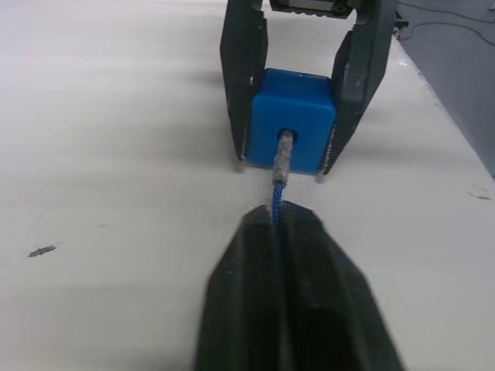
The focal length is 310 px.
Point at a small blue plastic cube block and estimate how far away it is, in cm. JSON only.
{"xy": [291, 120], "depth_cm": 10.8}
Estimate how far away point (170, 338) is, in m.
0.080
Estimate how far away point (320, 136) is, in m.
0.109
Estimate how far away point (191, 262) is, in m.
0.094
